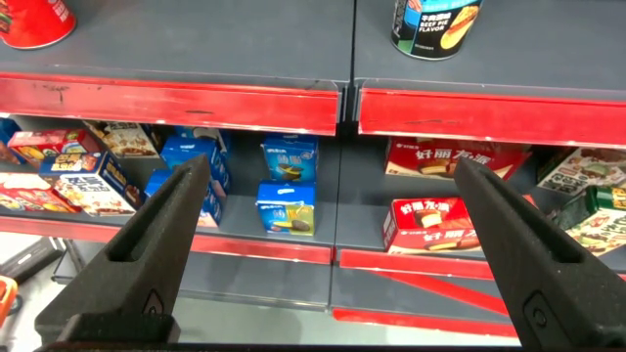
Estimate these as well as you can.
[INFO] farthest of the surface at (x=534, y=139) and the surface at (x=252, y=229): The surface at (x=252, y=229)
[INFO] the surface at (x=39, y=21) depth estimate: 30.3 cm
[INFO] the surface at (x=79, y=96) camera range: 29.8 cm
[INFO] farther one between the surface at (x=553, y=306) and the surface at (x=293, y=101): The surface at (x=293, y=101)
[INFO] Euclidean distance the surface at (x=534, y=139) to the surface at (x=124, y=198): 66.7 cm
